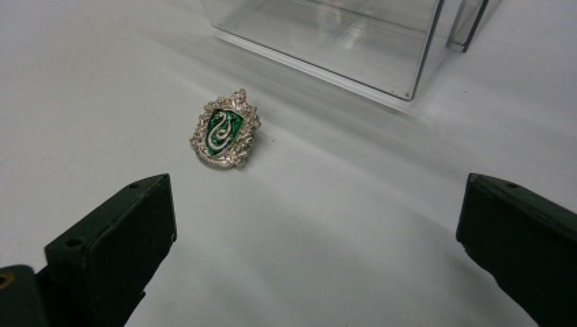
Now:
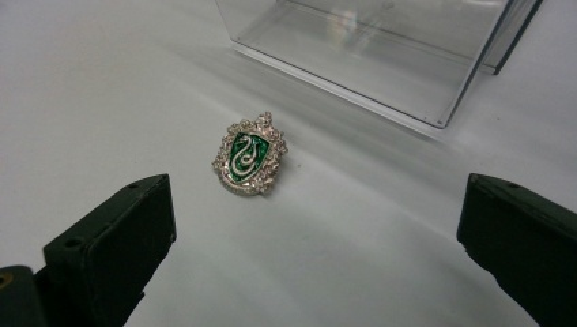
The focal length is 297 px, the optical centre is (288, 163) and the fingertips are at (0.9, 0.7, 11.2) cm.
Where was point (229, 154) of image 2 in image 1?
[205, 130]
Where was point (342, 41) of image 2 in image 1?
[318, 25]
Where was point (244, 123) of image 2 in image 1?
[220, 101]
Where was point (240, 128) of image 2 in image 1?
[216, 105]
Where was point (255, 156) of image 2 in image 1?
[229, 130]
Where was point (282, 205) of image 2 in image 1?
[256, 177]
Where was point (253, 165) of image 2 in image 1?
[228, 139]
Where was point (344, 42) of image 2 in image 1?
[320, 26]
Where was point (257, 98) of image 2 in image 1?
[235, 79]
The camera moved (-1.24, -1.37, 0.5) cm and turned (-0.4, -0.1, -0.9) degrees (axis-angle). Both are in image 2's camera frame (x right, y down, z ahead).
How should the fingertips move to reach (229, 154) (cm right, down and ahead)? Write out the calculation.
In image 1: (205, 130)
Lens distortion: small
Without the rotation = (205, 130) rotated by (0.4, 0.1, 0.9) degrees = (206, 127)
Parallax in y = 127 - 154 = -27 px
Pixels from centre = 127 - 163 = -36 px
Depth = (focal length * move down - pixels from centre * move ahead) / parallax = (297 * (-1.37) - (-36) * 0.5) / (-27) = (-406.89 - (-18)) / (-27) = -388.89 / (-27) = 14.4 cm
Right of the camera = (x - centre x) * depth / focal length = (229 - 288) * 14.4 / 297 = -2.9 cm
Down from the camera = (y - centre y) * depth / focal length = (154 - 163) * 14.4 / 297 = -0.4 cm
From the fingertips = (right, down, depth) - fingertips = (-2.9, -0.4, 14.4) - (0.9, 0.7, 11.2) = (-3.8, -1.1, 3.2) cm
Is that point where the fingertips would close? no
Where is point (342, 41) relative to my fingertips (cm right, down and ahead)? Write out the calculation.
In image 1: (318, 25)
Lens distortion: small
Without the rotation = (318, 25) rotated by (0.4, 0.1, 0.9) degrees = (321, 23)
Parallax in x = 321 - 342 = -21 px
Pixels from centre = 321 - 288 = 33 px
Depth = (focal length * move right - pixels from centre * move ahead) / parallax = (297 * (-1.24) - 33 * 0.5) / (-21) = (-368.28 - 16.5) / (-21) = -384.78 / (-21) = 18.3 cm
Right of the camera = (x - centre x) * depth / focal length = (342 - 288) * 18.3 / 297 = 3.3 cm
Down from the camera = (y - centre y) * depth / focal length = (41 - 163) * 18.3 / 297 = -7.5 cm
From the fingertips = (right, down, depth) - fingertips = (3.3, -7.5, 18.3) - (0.9, 0.7, 11.2) = (2.4, -8.2, 7.1) cm
Is that point where the fingertips would close? no
